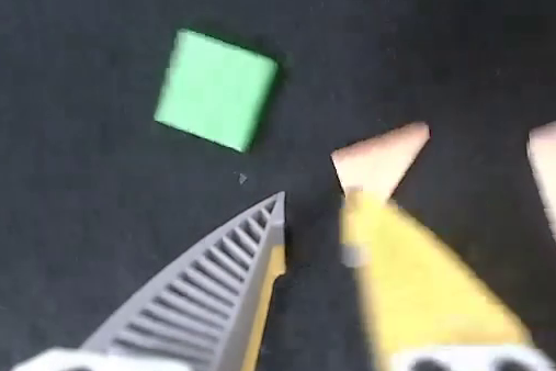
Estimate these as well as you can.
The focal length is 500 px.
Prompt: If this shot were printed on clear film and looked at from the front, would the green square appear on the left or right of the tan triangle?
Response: Left.

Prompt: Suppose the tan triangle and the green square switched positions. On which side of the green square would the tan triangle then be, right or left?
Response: Left.

